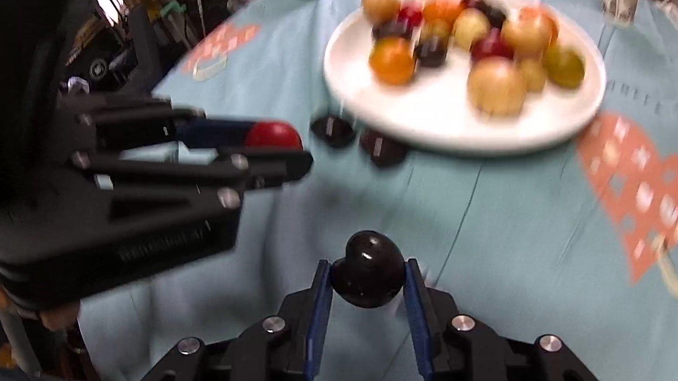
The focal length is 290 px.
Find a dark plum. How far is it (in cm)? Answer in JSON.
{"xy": [367, 269], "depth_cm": 10.6}
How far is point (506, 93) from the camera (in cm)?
17.9
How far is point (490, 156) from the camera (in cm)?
18.9
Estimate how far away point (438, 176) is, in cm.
19.2
